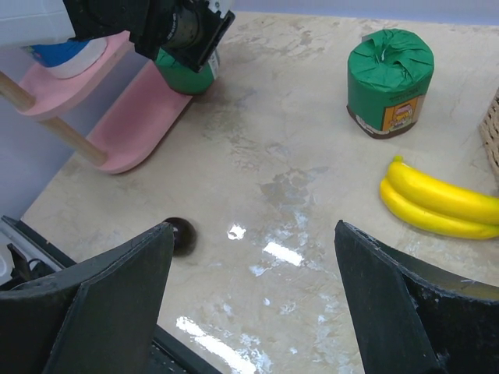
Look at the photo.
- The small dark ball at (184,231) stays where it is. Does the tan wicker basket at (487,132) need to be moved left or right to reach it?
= left
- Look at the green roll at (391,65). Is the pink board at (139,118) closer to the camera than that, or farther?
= farther
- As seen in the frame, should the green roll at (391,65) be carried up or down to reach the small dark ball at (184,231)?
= down
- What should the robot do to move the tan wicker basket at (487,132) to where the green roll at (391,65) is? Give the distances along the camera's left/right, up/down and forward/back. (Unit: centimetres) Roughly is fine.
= left 14, up 9, back 1
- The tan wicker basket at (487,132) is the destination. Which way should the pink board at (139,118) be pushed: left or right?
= right
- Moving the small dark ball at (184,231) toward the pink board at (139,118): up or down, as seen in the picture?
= up
